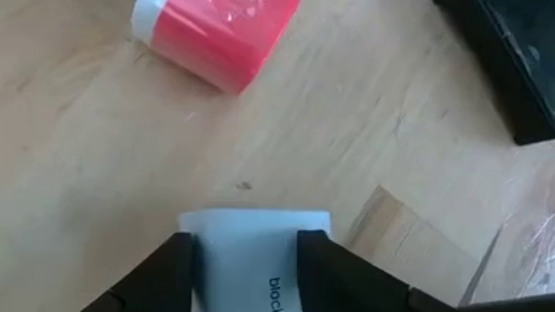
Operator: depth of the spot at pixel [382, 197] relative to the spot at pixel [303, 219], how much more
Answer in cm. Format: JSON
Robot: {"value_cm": 3.6}
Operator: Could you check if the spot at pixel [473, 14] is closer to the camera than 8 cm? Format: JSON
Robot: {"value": false}
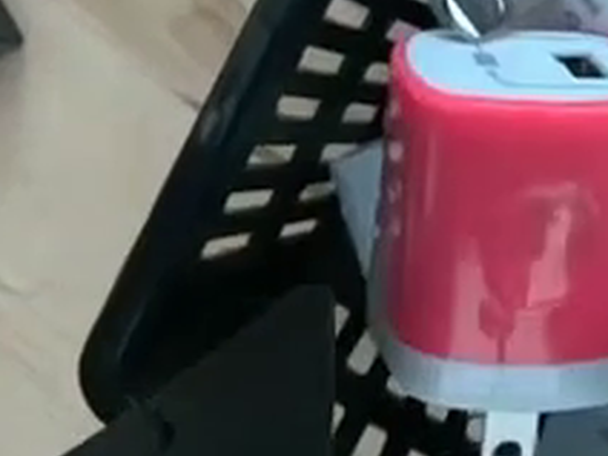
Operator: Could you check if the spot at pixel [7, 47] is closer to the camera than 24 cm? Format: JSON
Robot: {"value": true}
